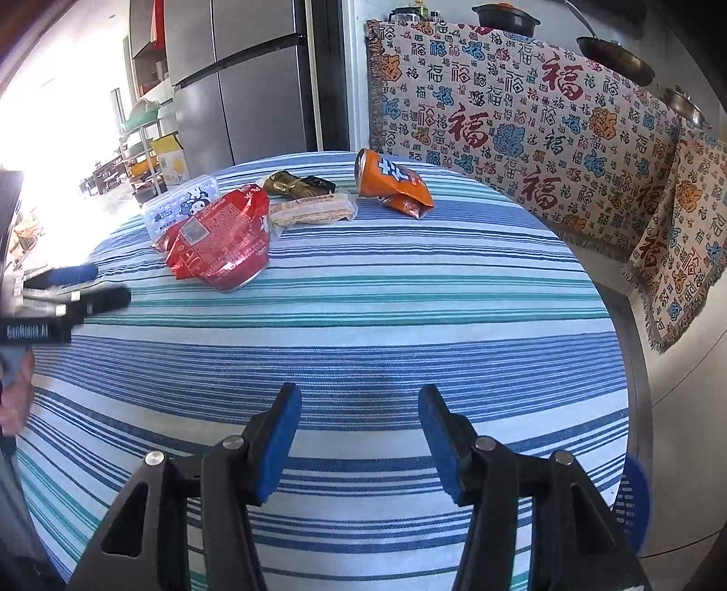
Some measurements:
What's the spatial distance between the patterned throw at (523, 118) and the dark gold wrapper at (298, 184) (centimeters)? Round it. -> Roughly 68cm
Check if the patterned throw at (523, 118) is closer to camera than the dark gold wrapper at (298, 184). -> Nope
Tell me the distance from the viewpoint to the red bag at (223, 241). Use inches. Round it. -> Roughly 8in
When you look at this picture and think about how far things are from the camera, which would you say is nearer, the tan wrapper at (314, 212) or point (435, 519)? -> Point (435, 519)
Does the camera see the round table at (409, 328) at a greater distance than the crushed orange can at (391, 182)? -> Nope
